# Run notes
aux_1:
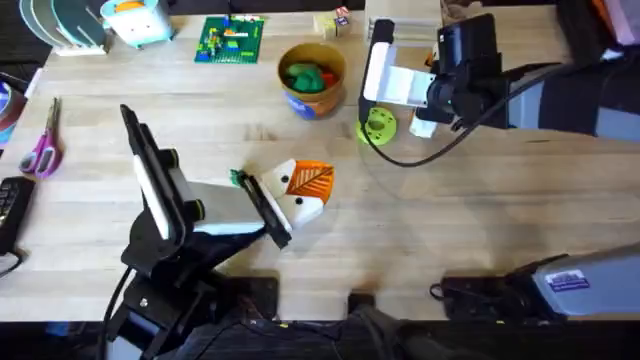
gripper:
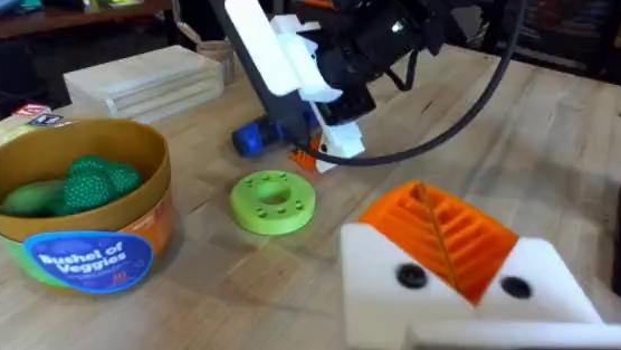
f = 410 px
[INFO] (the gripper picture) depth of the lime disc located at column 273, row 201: 43.2 centimetres
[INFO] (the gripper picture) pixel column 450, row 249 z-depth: 12.8 centimetres
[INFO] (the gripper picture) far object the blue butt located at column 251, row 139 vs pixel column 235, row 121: Pixel column 235, row 121
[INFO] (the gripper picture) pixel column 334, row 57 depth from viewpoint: 34.1 centimetres
